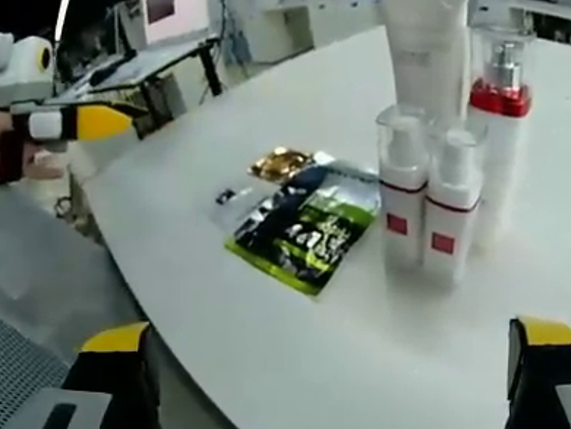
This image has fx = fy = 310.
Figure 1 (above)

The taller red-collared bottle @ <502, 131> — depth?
14.2 centimeters
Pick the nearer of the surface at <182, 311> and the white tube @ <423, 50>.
the white tube @ <423, 50>
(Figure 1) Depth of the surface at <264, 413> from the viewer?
17.1 centimeters
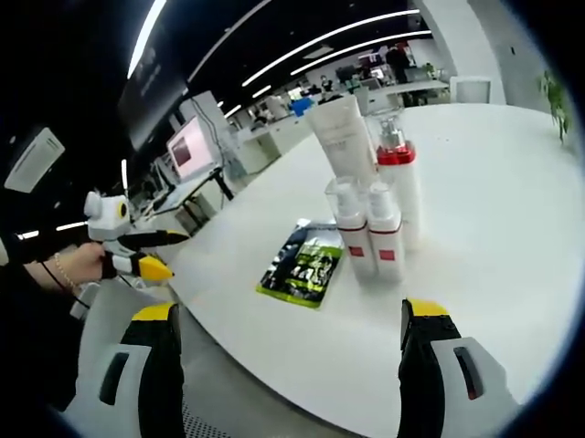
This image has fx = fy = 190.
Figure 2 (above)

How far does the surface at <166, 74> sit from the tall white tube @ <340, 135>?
70.3 centimeters
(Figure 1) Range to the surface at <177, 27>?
70.8 centimeters
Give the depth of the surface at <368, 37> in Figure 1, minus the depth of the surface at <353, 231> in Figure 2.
66.7 centimeters
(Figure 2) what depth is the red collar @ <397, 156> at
14.7 centimeters
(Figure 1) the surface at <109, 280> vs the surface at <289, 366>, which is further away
the surface at <109, 280>
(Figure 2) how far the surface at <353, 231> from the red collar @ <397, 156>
8.1 centimeters
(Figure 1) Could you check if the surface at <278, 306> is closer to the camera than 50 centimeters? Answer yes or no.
yes
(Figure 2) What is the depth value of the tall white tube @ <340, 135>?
17.9 centimeters
